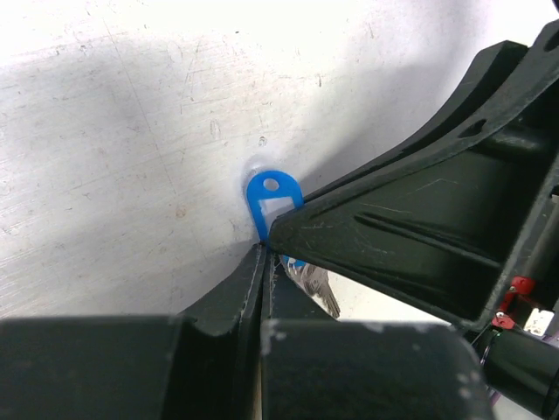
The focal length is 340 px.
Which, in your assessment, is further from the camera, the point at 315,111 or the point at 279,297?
the point at 315,111

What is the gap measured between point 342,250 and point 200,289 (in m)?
0.059

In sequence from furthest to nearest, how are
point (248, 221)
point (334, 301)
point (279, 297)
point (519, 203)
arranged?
point (334, 301)
point (248, 221)
point (519, 203)
point (279, 297)

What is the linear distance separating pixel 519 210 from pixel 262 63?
103 mm

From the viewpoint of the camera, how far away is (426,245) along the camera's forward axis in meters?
0.125

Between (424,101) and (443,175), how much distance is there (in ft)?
0.313

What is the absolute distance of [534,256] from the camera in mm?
111

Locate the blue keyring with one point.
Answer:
[272, 193]

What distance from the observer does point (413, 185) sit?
4.77 inches

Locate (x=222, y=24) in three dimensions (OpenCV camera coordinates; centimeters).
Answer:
(-1.9, -6.6, 11.9)

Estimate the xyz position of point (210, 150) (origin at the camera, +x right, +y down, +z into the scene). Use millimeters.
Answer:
(-25, -23, 128)

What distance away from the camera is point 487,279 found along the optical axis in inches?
4.52

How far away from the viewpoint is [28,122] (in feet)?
0.310

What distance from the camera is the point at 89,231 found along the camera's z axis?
110 millimetres

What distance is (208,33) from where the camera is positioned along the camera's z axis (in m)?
0.117

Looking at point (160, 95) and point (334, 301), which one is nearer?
point (160, 95)

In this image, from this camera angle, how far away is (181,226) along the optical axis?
12.8cm

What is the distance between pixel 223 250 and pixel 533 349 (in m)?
0.297
